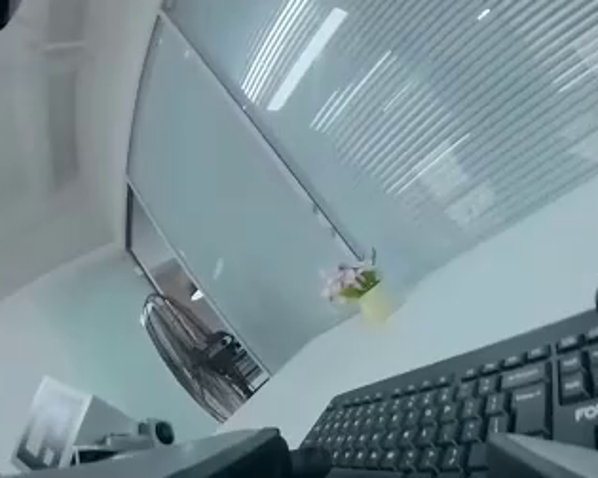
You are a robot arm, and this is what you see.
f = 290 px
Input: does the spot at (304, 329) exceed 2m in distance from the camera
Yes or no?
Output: No
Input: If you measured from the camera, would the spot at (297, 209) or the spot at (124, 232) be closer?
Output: The spot at (297, 209)
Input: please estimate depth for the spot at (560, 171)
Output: 0.46m
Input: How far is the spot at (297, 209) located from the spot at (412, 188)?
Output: 0.42m
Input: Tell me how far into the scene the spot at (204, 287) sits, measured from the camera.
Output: 1.71m
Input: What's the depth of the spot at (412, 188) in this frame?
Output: 0.72m
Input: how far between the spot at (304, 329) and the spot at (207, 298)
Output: 0.76m
